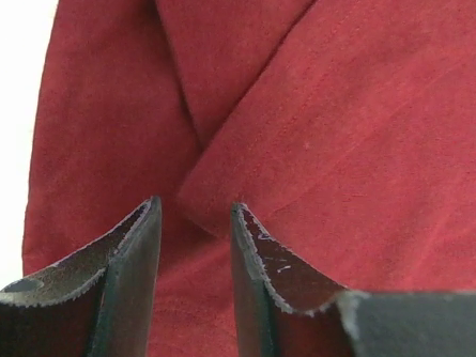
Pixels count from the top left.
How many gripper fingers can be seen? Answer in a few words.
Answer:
Two fingers
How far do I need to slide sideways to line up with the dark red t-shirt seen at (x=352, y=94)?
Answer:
From here, 5.9 cm to the right.
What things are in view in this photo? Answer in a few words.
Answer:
Red fabric, black gripper fingers, white surface
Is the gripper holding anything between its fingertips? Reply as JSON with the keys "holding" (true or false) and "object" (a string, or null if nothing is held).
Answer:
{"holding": false, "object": null}
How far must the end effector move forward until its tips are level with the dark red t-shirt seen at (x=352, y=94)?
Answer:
Looks like 4.0 cm.
